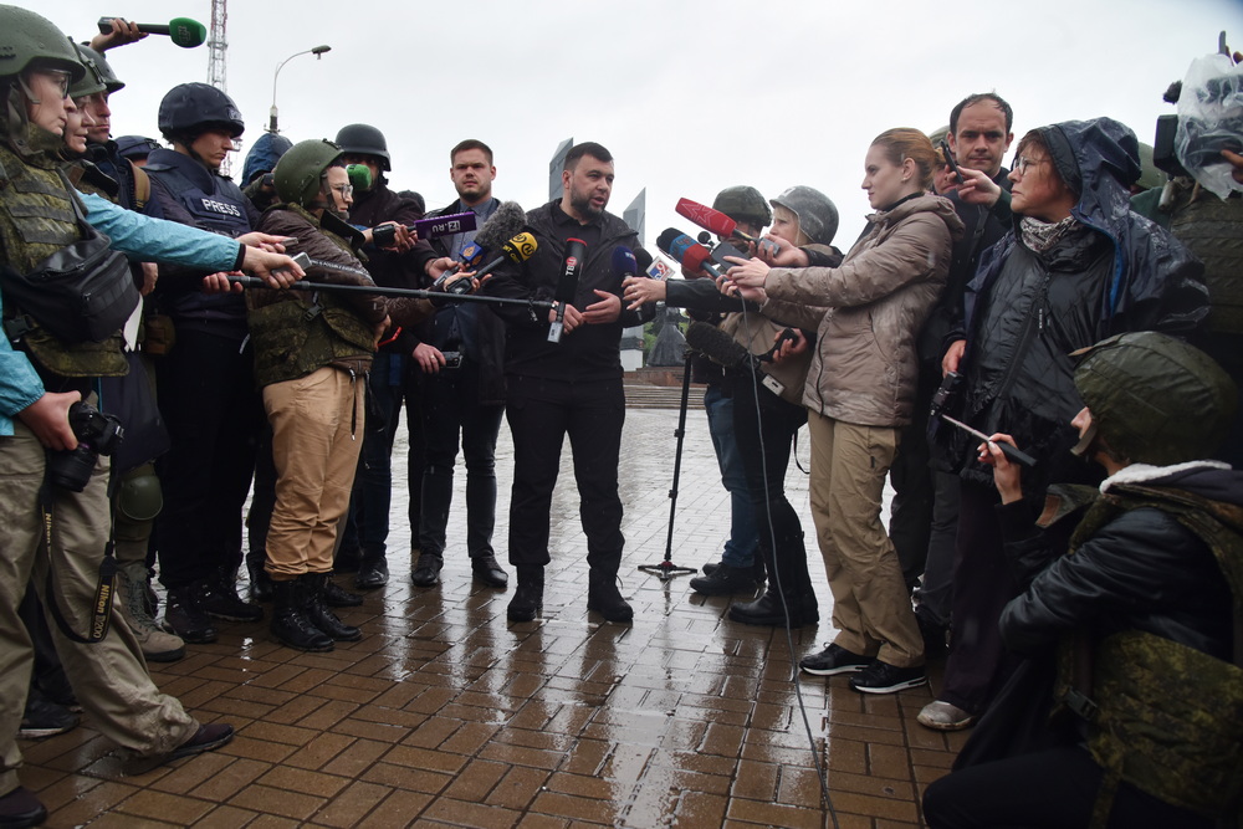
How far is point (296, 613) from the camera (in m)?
2.688
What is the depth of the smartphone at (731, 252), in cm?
258.0
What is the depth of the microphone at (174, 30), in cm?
250.0
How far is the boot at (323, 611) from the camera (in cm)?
285.0
